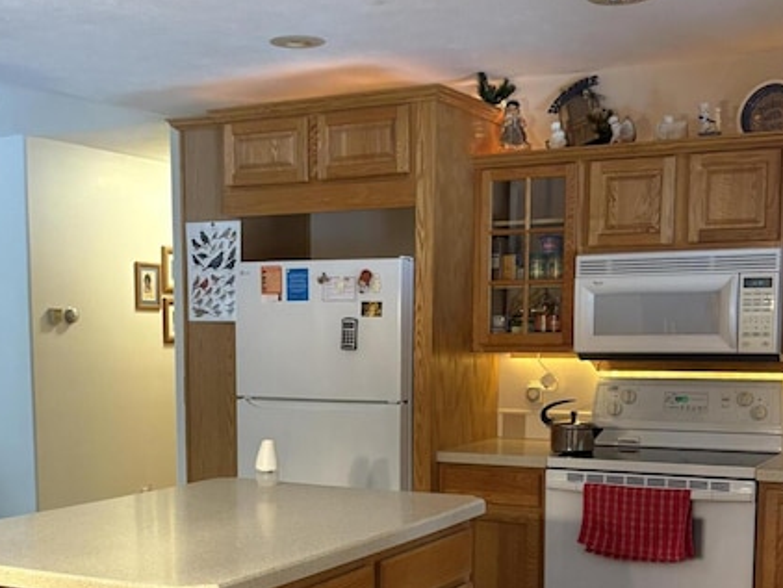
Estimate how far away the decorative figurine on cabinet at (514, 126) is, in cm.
478.9
